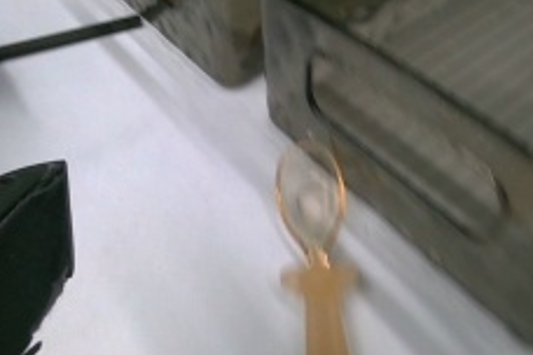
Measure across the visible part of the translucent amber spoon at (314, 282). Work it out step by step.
Physical size ≈ 2.3 cm
Edge pixels: (289, 285), (354, 279)
Apparent size = √((354 - 289)² + (285 - 279)²) = 65 px
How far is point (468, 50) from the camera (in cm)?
26.6
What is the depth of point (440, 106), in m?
0.141
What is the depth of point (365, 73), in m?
0.162
